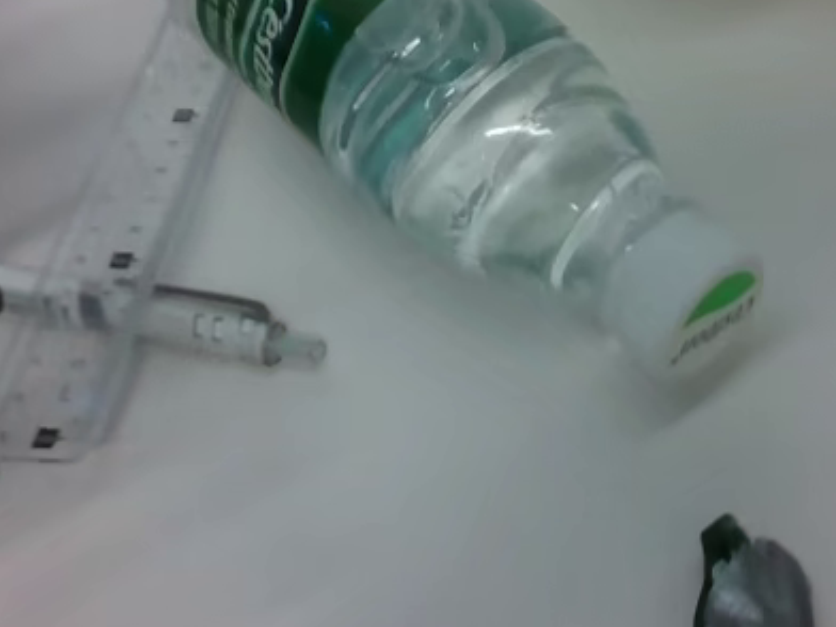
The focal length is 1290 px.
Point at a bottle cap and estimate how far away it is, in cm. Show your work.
Pixel: (683, 288)
Edges: (629, 348), (734, 243)
Apparent size = sqrt((734 - 629)^2 + (348 - 243)^2) = 148 px
Physical size: about 3.0 cm
Depth = focal length * physical size / apparent size = 1290 * 3.0 / 148 = 26.1 cm
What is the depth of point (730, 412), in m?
0.282
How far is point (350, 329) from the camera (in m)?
0.309
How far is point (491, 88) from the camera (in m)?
0.271
